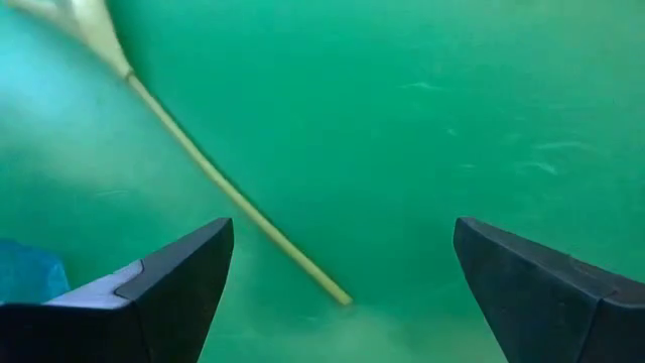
Prompt: Tell me the distance from the camera to the surface at x=288, y=220. Give it in cm. Return JSON.
Response: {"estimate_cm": 16.4}

Prompt: For the log: distance between the surface at x=458, y=293 and the surface at x=376, y=211? Give it in cm. Return JSON.
Response: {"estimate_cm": 5.1}

Prompt: distance from camera to the surface at x=458, y=293? Give it in cm. Return JSON.
Response: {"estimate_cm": 14.5}

Prompt: Is the surface at x=441, y=51 in excess of 20 cm from the lens? Return JSON.
Response: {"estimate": false}

Prompt: How far is the surface at x=376, y=211 from me, looking through this camera? Give it in cm. Return JSON.
Response: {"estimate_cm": 15.7}

Prompt: Taking depth into account, what's the distance between the surface at x=639, y=210 and the surface at x=288, y=220? Give it in cm. Return JSON.
Response: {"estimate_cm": 15.4}

Prompt: dist the surface at x=500, y=45 to the surface at x=254, y=84? Give it in cm. Return JSON.
Response: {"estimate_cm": 12.7}

